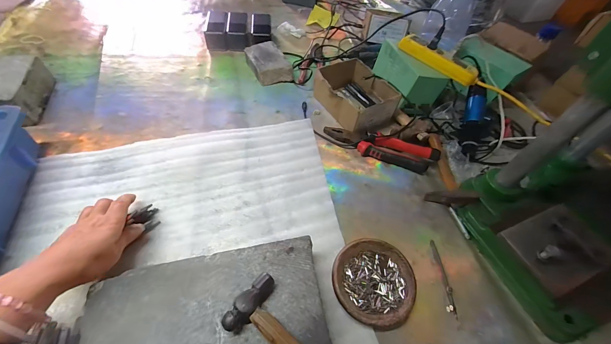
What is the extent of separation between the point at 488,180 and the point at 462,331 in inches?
10.06

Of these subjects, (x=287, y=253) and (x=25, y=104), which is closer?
(x=287, y=253)

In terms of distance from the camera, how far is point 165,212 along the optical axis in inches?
16.13

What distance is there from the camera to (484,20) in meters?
0.899

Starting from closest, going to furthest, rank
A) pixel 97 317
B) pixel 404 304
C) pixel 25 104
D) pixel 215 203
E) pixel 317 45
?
pixel 97 317 → pixel 404 304 → pixel 215 203 → pixel 25 104 → pixel 317 45

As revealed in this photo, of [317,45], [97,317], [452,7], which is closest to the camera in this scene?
[97,317]

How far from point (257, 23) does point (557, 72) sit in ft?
2.691

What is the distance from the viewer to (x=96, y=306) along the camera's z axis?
276mm

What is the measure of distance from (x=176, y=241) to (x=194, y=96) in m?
0.342

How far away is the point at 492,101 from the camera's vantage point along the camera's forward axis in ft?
2.185

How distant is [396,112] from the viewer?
0.603 metres

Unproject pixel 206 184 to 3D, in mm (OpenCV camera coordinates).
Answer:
(-166, 21, 446)

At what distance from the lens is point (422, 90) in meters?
0.615

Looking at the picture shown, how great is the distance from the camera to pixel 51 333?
0.300m

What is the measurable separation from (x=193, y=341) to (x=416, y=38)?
68.9 cm

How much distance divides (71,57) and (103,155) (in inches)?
14.79

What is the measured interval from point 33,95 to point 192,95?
27.6 cm

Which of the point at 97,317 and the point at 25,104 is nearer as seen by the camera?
the point at 97,317

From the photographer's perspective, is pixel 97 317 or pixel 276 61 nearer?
pixel 97 317

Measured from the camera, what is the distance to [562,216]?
0.431 metres

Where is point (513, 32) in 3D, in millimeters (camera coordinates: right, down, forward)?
(545, -366, 697)

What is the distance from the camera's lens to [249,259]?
319 millimetres

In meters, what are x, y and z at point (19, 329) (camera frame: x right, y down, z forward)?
(-0.250, 0.137, 0.232)
